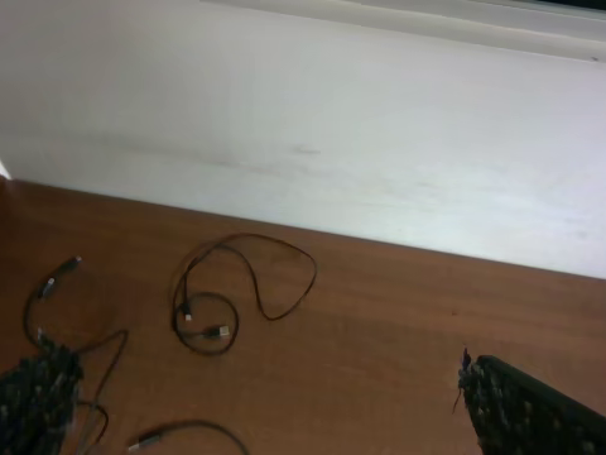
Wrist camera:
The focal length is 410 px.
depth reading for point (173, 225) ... 69cm.
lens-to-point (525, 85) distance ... 48cm.
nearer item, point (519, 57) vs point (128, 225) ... Point (519, 57).
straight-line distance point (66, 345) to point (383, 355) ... 44cm.
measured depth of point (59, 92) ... 55cm.
